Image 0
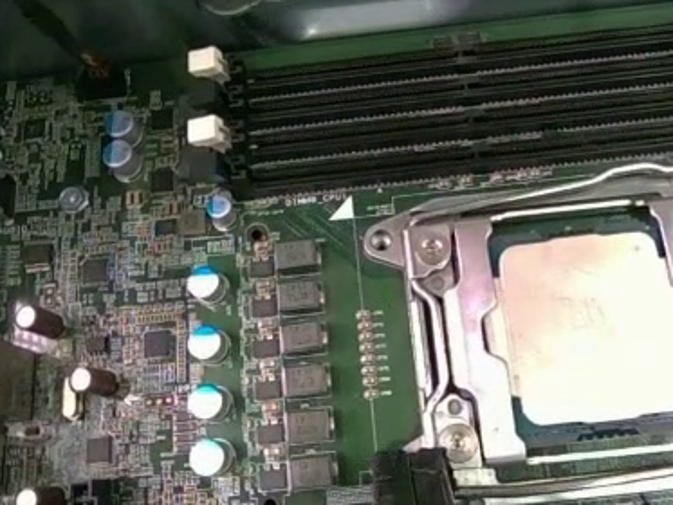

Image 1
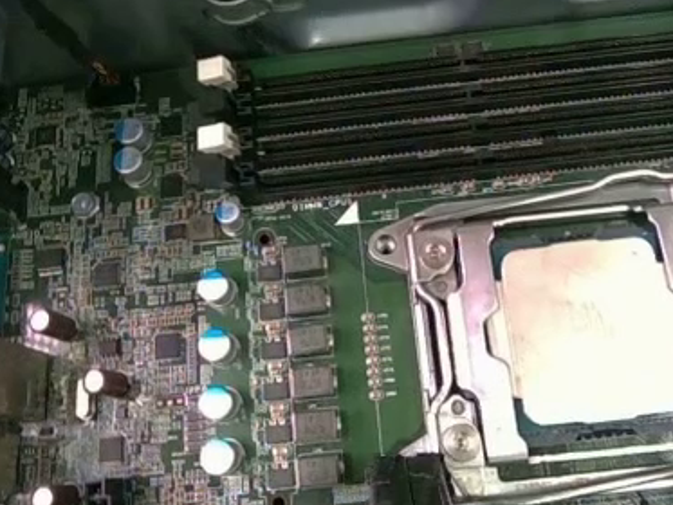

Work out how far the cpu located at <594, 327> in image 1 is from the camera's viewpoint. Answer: Approximately 17.3 centimetres
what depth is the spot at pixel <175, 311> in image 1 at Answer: Approximately 19.2 centimetres
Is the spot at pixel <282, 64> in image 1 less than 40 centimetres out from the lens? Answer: Yes
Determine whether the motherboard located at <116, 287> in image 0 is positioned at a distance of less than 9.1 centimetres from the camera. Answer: No
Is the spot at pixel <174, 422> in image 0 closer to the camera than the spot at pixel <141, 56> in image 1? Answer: Yes
